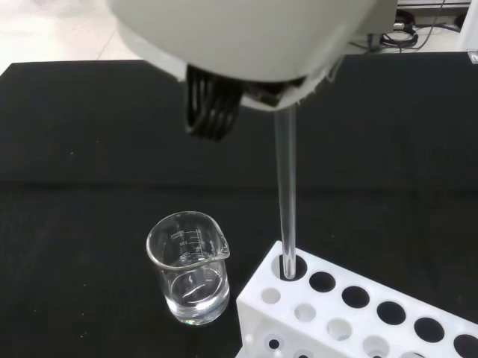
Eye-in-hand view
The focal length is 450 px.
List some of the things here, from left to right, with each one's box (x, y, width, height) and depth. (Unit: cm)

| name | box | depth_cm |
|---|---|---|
| glass beaker | [146, 211, 83, 114] | 46.5 |
| white test tube rack | [237, 242, 241, 116] | 35.4 |

